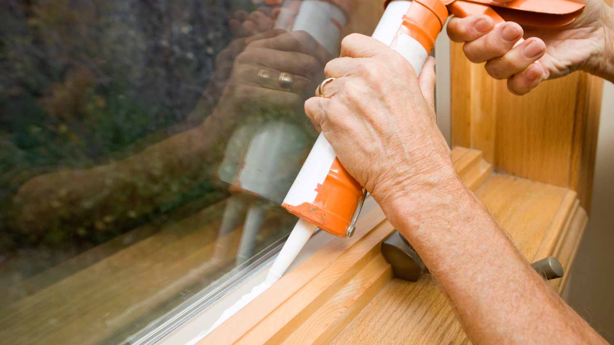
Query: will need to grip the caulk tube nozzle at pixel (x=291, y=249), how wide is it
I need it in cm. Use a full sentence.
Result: The physical width of the caulk tube nozzle at pixel (x=291, y=249) comes out to 1.3 centimeters.
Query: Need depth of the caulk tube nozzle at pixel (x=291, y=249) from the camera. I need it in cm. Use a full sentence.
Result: The estimated depth of the caulk tube nozzle at pixel (x=291, y=249) from the camera is 36.4 centimeters.
